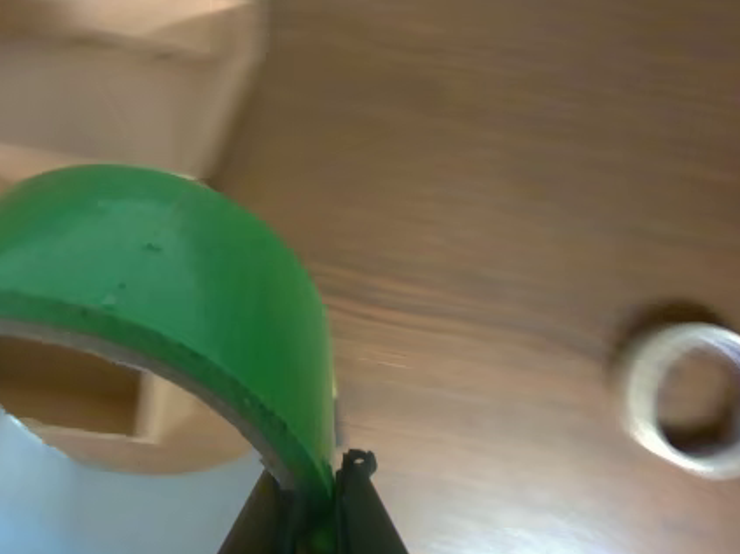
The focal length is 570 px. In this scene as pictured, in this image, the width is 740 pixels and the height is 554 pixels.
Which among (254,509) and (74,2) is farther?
(74,2)

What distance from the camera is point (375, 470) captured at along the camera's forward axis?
1.172 ft

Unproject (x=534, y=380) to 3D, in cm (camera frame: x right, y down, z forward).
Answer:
(10.8, 6.9, 38.9)

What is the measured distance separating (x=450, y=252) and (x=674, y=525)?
9.27 inches

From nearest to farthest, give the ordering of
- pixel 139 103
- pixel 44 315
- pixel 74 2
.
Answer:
pixel 44 315 → pixel 139 103 → pixel 74 2

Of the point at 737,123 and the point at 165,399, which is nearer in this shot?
the point at 165,399

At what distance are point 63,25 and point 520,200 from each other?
0.321m

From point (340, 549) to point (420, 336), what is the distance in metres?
0.321

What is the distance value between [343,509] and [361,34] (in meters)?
0.371

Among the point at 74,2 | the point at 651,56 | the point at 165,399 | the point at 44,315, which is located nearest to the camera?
the point at 44,315

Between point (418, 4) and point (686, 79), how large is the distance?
0.628ft

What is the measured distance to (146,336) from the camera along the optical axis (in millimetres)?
65

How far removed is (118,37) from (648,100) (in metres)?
0.358

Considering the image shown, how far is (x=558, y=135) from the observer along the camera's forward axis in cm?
39.9

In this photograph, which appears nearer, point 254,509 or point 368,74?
point 254,509

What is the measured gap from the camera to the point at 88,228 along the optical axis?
0.265 feet

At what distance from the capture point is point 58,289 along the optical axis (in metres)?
0.064

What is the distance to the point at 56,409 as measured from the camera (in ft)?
0.971

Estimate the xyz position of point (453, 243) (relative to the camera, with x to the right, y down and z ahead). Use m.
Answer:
(0.055, -0.022, 0.388)

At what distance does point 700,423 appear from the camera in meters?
0.399

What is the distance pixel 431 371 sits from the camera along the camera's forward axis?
15.07 inches

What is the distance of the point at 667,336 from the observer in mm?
383

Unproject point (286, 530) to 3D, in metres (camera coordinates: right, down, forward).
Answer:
(-0.010, 0.031, 0.067)
